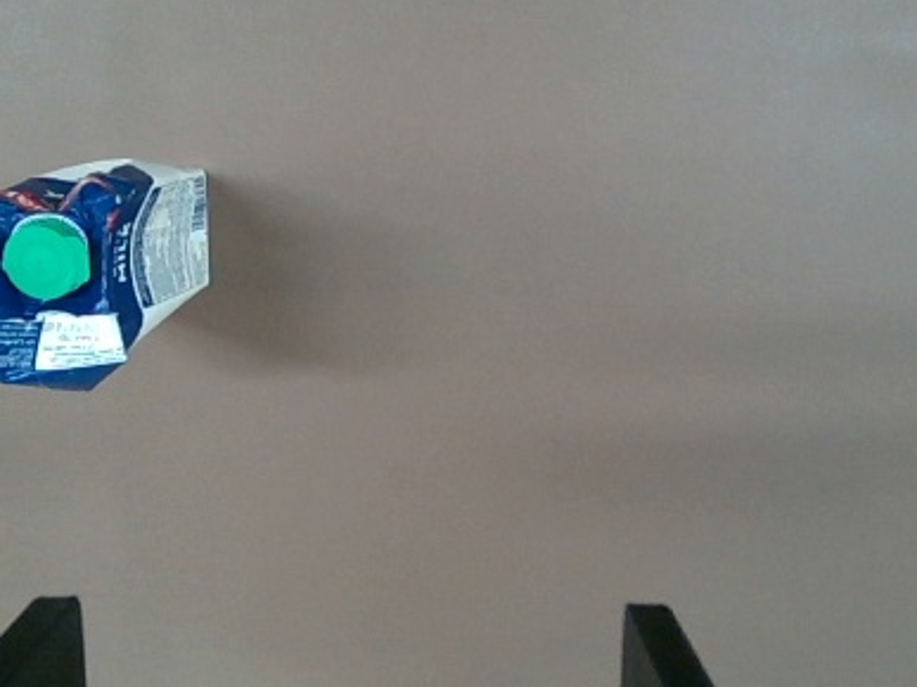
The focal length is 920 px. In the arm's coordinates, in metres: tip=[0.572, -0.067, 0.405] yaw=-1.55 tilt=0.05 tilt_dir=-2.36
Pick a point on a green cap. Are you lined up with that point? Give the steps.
Green cap: pixel (46, 259)
Where the gripper would land: (375, 289)
Error right in the picture ≈ -0.124 m
Error up in the picture ≈ 0.045 m
Picture right, in the arm's axes = (cos(yaw), sin(yaw)) = (cos(-1.55), sin(-1.55)) = (0.021, -1.000)
Picture up, in the arm's axes = (-sin(yaw), cos(yaw)) = (1.000, 0.021)
Move = error right × picture right + error up × picture up = -0.124 × (0.021, -1.000) + 0.045 × (1.000, 0.021) = (0.042, 0.125) m
Target = tip + move = (0.572, -0.067) + (0.042, 0.125) = (0.614, 0.058) m
Length of the move = √(0.042² + 0.125²) = 0.132 m
Lined up (within 0.02 m)? 0.132 ≥ 0.02, so no
